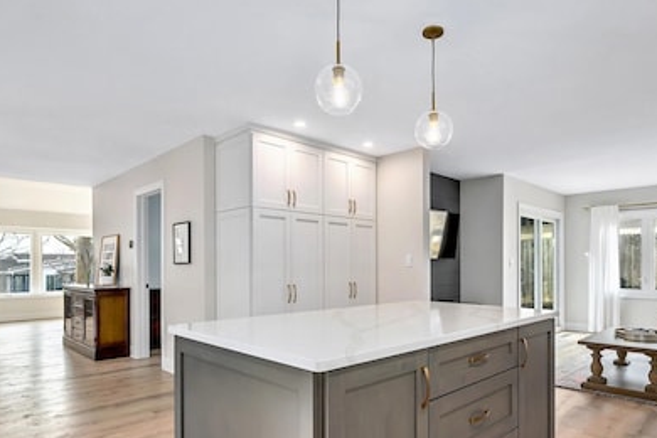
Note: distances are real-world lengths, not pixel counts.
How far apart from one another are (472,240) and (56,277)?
29.1 feet

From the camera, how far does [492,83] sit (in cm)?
321

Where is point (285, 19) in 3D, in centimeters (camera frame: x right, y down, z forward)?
(-20, -99, 247)

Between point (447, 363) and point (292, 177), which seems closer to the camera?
point (447, 363)

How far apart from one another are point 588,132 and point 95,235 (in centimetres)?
666

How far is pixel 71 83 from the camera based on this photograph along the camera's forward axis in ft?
11.0

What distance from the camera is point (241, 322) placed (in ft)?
6.36

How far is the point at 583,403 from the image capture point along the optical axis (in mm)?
3418

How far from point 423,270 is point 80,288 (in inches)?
176

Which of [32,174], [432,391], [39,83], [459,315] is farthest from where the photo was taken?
[32,174]

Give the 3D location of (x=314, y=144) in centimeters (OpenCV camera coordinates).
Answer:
(-12, -72, 467)

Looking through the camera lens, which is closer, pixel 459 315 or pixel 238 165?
pixel 459 315

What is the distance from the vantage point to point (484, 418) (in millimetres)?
1732

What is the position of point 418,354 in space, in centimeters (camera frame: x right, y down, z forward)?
(30, 45, 145)

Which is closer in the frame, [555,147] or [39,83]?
[39,83]

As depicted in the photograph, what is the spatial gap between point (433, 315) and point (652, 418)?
90.9 inches

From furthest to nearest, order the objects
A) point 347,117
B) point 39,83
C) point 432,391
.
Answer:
point 347,117, point 39,83, point 432,391

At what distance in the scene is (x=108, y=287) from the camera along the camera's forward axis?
19.4 feet

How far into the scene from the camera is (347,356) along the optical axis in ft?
3.99

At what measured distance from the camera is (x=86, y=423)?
3.22m

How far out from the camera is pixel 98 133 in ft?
14.9

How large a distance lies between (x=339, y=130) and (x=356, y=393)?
10.9 feet

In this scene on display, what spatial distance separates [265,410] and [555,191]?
7381 millimetres
